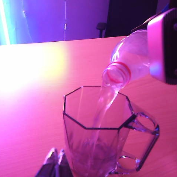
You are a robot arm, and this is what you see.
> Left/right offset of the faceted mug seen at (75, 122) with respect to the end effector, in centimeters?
right by 1.0 cm
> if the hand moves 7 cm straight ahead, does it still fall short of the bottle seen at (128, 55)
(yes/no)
yes
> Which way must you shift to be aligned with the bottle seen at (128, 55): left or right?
right
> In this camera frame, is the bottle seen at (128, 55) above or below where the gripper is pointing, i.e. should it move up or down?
up
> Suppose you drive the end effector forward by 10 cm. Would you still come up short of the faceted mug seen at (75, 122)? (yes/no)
no
